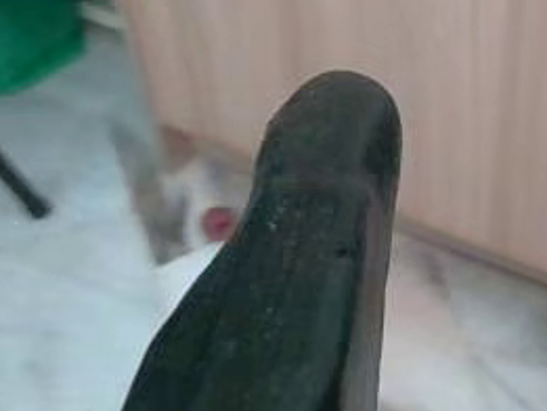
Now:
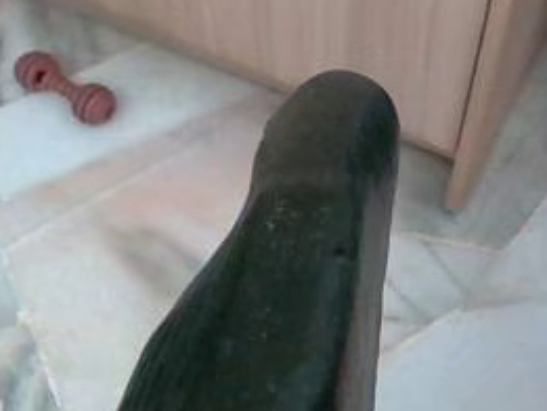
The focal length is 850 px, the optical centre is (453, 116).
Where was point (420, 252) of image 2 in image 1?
out of view
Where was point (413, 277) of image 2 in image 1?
out of view
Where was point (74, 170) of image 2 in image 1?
hidden
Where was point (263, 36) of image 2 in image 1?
[417, 186]
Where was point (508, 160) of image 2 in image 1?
out of view
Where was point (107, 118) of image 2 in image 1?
hidden
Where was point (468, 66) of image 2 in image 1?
out of view
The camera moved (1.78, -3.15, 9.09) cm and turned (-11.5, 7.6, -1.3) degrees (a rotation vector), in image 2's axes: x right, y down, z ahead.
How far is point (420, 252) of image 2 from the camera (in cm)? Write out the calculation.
Match in image 1: out of view, so can't triangulate
Depth by eye ≈ 76.5 cm
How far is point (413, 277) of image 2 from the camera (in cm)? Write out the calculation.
Match in image 1: out of view, so can't triangulate
Depth by eye ≈ 74.9 cm
